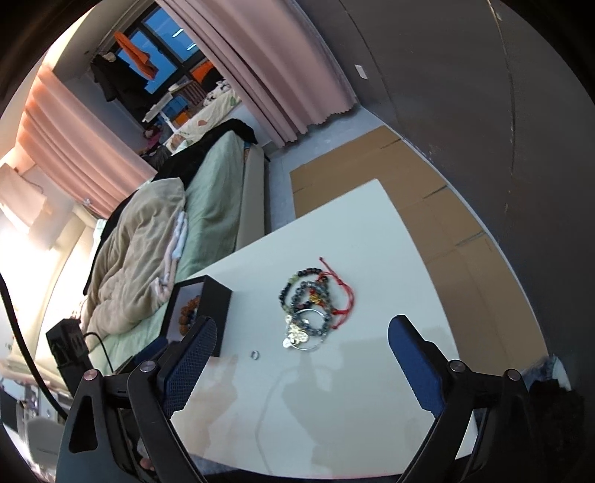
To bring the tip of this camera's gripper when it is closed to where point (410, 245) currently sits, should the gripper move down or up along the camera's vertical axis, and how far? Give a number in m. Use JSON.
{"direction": "up", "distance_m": 0.048}

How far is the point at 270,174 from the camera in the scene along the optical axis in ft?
5.035

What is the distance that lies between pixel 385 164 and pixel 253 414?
1086 mm

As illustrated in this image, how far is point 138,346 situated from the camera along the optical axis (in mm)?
458

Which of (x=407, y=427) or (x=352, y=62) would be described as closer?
(x=407, y=427)

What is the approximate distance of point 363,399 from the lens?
0.596 feet

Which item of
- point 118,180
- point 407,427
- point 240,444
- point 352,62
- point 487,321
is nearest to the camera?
point 407,427

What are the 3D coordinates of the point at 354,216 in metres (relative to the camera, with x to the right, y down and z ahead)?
(0.075, -0.054, 0.308)

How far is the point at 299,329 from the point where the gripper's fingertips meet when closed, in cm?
14.3

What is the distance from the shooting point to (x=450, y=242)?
2.064ft

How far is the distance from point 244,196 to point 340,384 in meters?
0.901

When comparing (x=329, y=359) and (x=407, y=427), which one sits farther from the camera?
(x=329, y=359)

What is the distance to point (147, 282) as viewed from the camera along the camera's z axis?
49.9 centimetres

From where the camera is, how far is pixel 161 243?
603mm

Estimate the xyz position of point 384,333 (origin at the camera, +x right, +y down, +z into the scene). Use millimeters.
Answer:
(83, 77, 208)

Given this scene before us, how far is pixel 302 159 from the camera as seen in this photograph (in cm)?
140.7

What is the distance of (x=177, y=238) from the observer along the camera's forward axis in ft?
2.032

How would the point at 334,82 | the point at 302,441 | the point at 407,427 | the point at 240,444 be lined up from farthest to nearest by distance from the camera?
the point at 334,82 > the point at 240,444 > the point at 302,441 > the point at 407,427

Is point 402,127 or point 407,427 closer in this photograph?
point 407,427

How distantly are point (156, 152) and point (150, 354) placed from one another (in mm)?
2068

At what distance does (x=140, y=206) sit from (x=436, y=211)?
3.518 ft

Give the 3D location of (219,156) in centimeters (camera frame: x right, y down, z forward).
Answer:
(-37.5, -46.3, 94.8)

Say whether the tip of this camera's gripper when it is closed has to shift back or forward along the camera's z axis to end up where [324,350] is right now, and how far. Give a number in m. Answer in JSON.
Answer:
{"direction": "forward", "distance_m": 0.104}

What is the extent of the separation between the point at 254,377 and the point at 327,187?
1009mm

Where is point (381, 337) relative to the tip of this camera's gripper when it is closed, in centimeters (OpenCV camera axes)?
(7.9, 4.5, 7.8)

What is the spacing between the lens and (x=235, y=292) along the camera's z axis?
14.34 inches

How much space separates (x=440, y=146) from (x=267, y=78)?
1.162 meters
